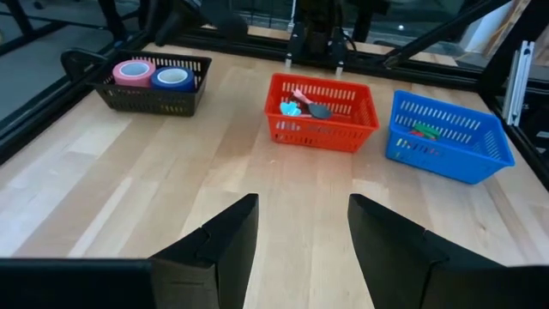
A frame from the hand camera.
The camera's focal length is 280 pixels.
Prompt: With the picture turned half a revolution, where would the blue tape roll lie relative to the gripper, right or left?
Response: right

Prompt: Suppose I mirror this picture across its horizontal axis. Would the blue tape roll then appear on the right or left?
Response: left

